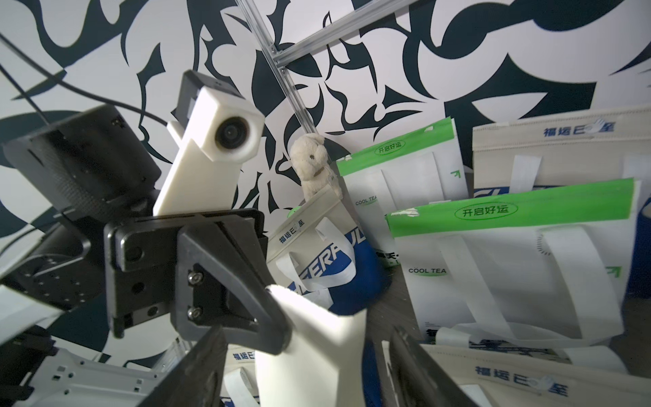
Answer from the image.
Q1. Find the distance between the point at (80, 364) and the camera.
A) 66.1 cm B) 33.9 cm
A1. B) 33.9 cm

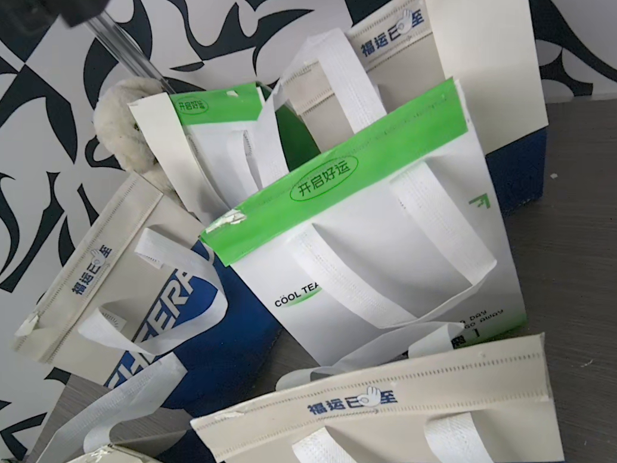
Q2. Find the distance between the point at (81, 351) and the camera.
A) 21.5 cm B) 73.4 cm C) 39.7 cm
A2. C) 39.7 cm

